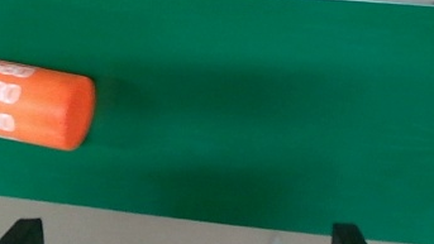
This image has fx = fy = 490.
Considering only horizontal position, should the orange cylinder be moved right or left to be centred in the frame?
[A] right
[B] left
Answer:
[A]
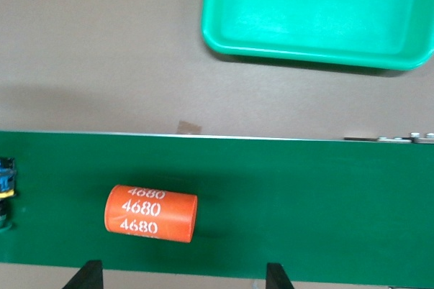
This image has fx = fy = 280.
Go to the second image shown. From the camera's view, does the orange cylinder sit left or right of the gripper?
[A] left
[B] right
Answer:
[A]
